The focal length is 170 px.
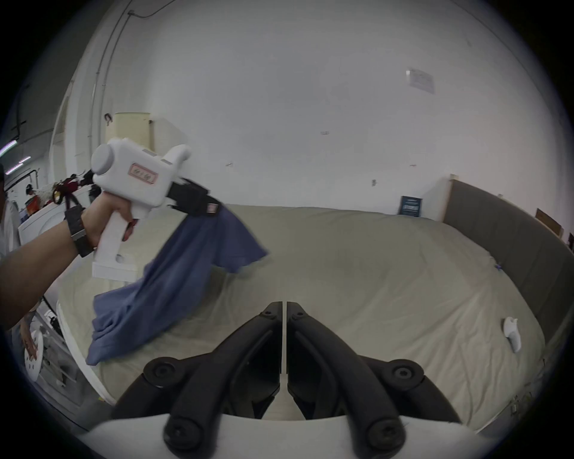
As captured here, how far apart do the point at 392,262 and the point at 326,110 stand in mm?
900

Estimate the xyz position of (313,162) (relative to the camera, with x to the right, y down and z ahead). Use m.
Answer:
(0.165, -0.416, 0.989)

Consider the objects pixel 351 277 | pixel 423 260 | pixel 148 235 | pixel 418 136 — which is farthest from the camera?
pixel 418 136

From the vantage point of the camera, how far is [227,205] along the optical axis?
3.649 feet

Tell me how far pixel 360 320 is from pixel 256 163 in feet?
3.406

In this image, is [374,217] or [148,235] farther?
[374,217]

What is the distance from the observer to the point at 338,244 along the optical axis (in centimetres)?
62.3

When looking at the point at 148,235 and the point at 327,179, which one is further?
the point at 327,179

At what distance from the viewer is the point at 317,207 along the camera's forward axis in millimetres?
1029

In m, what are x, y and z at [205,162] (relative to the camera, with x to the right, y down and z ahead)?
(-0.610, -0.502, 1.110)

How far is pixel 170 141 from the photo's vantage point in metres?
1.073

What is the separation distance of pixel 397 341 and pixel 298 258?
37.7 centimetres

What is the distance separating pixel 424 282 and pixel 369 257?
0.690 feet

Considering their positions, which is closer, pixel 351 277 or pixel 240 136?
pixel 351 277

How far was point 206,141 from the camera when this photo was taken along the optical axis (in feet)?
3.413

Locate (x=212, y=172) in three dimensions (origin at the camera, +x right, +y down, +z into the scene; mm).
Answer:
(-548, -422, 1132)

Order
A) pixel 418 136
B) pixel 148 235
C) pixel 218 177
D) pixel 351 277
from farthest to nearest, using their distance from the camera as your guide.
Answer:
pixel 218 177 > pixel 418 136 > pixel 148 235 > pixel 351 277

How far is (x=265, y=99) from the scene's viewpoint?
86.6 cm

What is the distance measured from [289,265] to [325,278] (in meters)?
0.117

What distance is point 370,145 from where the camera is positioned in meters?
0.877

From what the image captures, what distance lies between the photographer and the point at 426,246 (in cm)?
57.1

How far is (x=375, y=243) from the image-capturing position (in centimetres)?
62.3

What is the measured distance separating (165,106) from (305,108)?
120.0cm
